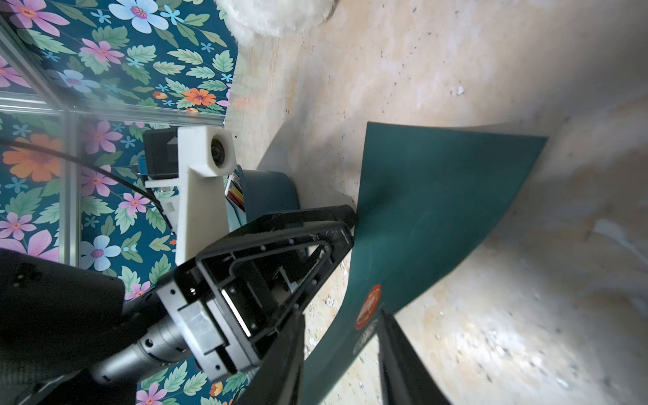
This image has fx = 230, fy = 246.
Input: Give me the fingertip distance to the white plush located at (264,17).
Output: 0.197 meters
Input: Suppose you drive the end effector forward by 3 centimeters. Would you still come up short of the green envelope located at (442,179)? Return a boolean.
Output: true
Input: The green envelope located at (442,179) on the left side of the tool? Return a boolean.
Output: false
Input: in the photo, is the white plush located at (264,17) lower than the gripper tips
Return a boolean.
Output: false
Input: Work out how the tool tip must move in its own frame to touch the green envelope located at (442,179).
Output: right by 0.056 meters; up by 0.043 meters; forward by 0.047 meters
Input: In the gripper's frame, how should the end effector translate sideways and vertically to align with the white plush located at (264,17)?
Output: left by 0.053 meters; up by 0.125 meters
